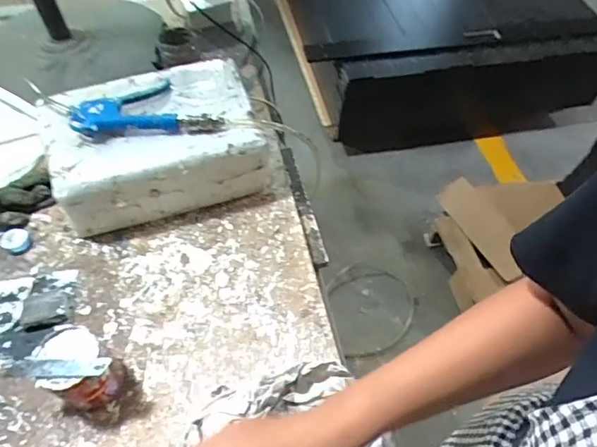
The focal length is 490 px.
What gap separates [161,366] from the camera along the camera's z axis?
555mm

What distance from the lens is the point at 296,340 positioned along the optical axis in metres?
0.565

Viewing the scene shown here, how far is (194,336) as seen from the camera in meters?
0.577

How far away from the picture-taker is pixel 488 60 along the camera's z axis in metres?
1.877

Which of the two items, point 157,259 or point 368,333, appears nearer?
point 157,259

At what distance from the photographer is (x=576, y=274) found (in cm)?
35.2

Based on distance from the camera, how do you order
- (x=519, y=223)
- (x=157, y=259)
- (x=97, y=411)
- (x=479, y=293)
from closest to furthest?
(x=97, y=411)
(x=157, y=259)
(x=479, y=293)
(x=519, y=223)

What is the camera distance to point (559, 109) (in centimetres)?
213.4

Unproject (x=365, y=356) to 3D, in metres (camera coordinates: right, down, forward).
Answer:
(0.203, 0.401, 1.484)

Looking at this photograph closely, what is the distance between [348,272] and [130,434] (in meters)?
1.217

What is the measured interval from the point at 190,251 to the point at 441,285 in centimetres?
121.0

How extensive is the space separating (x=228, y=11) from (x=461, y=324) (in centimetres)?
89.3

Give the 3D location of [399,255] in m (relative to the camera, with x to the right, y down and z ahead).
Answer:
(0.363, 0.116, 1.778)

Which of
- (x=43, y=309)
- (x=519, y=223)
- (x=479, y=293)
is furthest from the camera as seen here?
(x=519, y=223)

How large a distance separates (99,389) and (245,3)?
899 mm

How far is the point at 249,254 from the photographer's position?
2.111 ft

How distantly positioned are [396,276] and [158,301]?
47.95 inches

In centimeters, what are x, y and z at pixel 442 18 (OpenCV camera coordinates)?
(69.0, -98.6, 236.7)

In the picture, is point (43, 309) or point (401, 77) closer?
point (43, 309)

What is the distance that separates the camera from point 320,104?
7.052ft

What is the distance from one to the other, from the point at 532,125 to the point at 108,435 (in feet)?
7.125

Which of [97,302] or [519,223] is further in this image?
[519,223]

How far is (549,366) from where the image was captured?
0.417m
